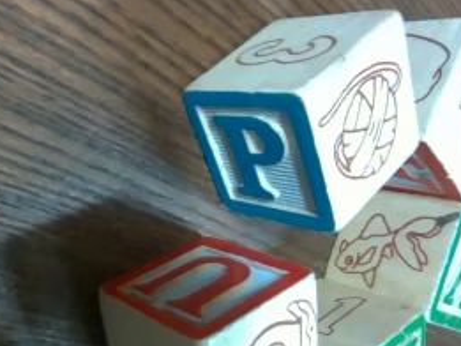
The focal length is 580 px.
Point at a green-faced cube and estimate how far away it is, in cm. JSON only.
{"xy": [414, 255], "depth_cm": 14.0}
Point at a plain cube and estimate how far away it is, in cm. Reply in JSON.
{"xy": [460, 80], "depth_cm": 11.9}
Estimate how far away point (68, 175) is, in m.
0.101
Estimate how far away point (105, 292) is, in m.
0.106
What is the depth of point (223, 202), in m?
0.126
